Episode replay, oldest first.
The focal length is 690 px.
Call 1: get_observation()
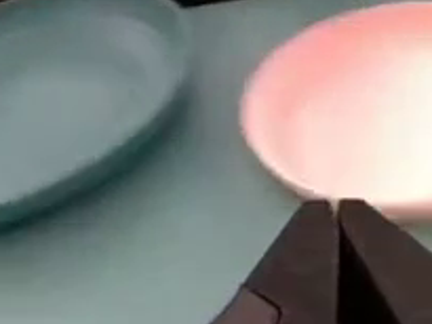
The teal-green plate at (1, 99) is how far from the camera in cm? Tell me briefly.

I'd say 52.0 cm.

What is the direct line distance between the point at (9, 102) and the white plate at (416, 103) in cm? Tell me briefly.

approx 29.5 cm

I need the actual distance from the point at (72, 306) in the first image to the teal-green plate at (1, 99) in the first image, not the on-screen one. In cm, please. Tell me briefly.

approx 22.4 cm

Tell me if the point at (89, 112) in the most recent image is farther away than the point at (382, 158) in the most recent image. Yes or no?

Yes

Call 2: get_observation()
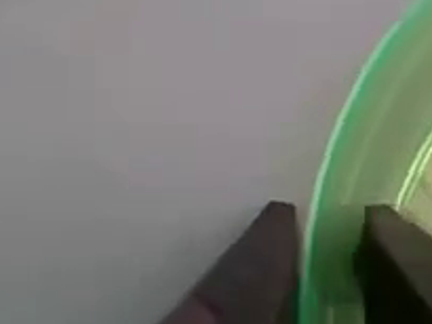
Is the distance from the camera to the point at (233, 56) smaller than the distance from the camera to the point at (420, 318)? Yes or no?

No

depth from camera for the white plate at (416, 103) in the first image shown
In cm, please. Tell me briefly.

Approximately 40.0 cm.

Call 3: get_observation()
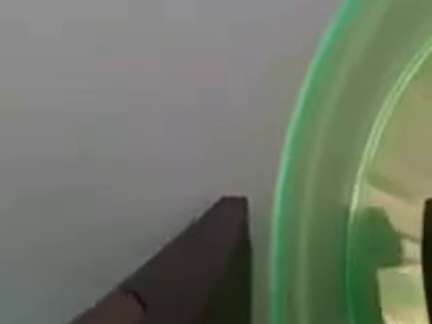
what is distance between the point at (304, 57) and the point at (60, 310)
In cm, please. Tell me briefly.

5.6 cm or so.

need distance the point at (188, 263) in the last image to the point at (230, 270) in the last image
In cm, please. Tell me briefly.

Roughly 0.8 cm in a straight line.

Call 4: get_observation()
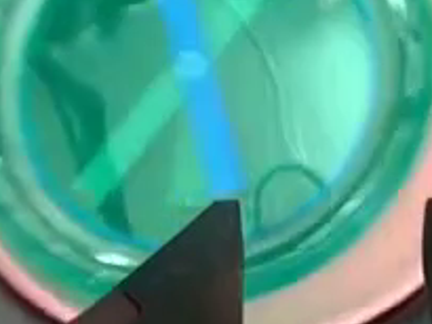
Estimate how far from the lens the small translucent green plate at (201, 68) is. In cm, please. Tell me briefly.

It's roughly 22.6 cm from the lens.

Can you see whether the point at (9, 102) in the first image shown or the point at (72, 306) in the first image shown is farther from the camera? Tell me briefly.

It would be the point at (9, 102) in the first image shown.

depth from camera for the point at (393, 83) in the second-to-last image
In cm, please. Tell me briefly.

It's about 12.2 cm away.

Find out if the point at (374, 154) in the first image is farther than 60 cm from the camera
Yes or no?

No

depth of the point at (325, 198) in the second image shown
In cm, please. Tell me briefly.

10.7 cm.

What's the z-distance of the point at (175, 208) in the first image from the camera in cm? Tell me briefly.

I'd say 38.6 cm.

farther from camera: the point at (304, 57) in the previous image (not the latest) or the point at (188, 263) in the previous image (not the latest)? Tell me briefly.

The point at (304, 57) in the previous image (not the latest) is deeper.

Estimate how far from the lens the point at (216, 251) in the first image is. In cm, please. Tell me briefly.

About 35.6 cm.

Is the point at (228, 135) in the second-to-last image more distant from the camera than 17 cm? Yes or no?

No

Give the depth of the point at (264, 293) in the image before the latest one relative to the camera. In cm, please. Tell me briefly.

Close to 11.1 cm.

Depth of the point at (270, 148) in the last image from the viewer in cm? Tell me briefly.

Maybe 21.4 cm.

